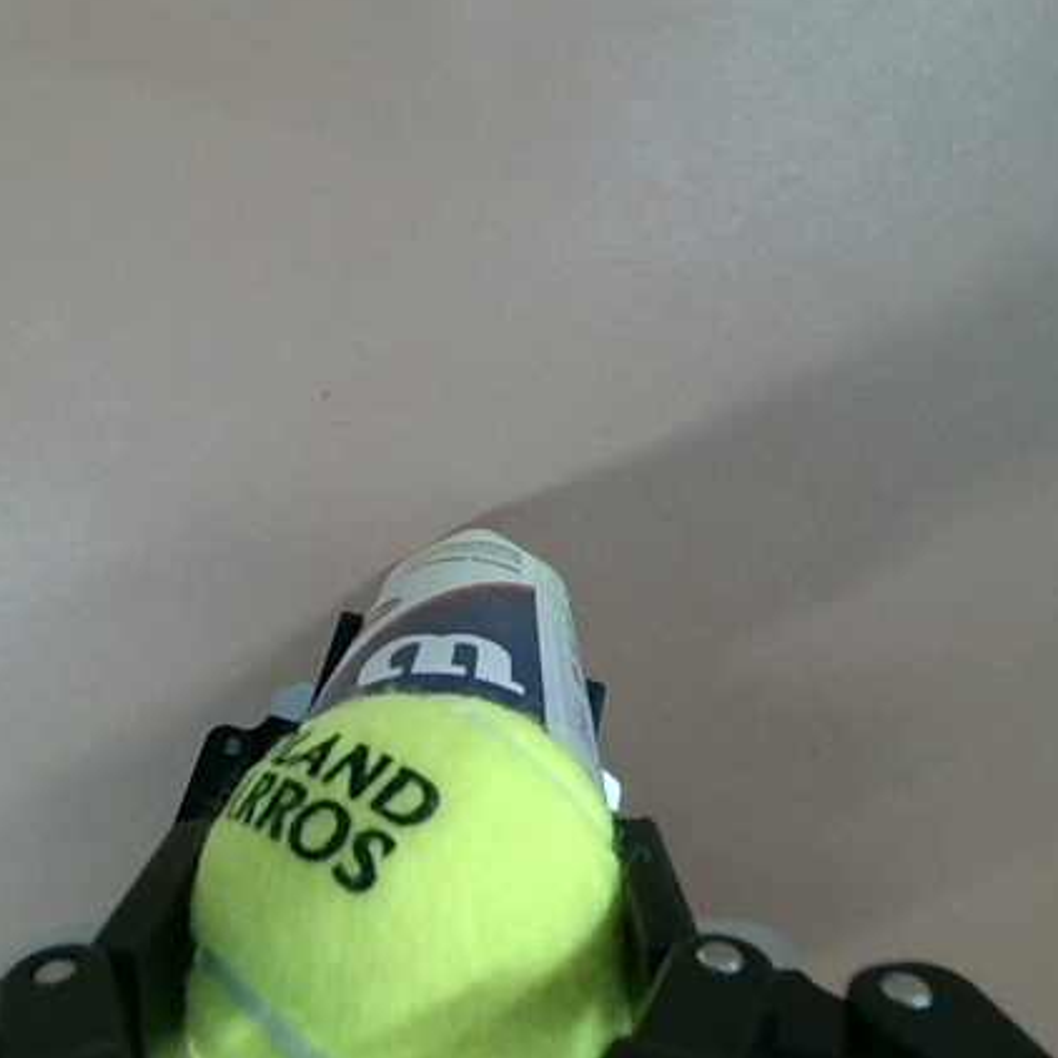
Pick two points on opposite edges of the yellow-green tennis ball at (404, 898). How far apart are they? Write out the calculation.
Actual size ≈ 5.7 cm
Edge pixels: (194, 898), (620, 898)
Size in the image = 620 - 194 = 426 px
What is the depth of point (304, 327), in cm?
36.9
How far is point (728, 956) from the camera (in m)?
0.111
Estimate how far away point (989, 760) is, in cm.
38.7
